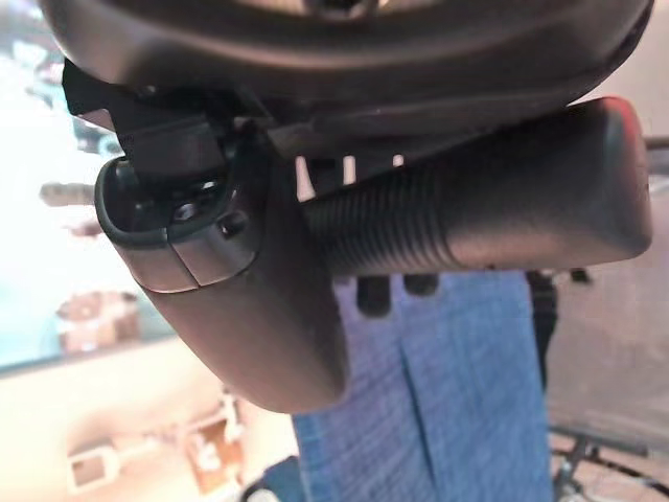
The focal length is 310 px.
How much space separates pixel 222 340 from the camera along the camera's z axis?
7.4cm

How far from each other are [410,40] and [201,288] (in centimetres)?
5.5

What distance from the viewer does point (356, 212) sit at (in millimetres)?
86

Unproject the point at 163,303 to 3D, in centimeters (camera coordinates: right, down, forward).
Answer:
(-3.6, 0.9, 6.7)

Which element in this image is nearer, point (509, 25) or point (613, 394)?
point (509, 25)

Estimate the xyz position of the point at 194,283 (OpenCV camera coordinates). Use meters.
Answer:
(-0.028, 0.005, 0.062)

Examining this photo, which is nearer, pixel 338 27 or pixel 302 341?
pixel 338 27

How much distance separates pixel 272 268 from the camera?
68 millimetres

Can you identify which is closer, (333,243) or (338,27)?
(338,27)

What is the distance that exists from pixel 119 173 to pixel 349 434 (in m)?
0.157

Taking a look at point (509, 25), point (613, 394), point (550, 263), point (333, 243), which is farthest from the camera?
point (613, 394)

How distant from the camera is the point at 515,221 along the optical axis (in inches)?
2.46

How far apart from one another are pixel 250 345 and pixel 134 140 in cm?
4.9

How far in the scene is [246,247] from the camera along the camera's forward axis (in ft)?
0.203

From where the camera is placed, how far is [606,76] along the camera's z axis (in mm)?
53

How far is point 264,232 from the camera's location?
2.55 inches

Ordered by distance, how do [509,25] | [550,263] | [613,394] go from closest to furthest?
[509,25] → [550,263] → [613,394]

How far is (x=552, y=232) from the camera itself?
0.197ft

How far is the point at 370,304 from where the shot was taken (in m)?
0.140

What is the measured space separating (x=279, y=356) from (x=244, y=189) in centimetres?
4.3

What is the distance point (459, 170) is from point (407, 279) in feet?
0.251

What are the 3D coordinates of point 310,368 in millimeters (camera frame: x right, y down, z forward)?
(-7, 30, 88)

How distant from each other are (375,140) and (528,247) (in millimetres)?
43
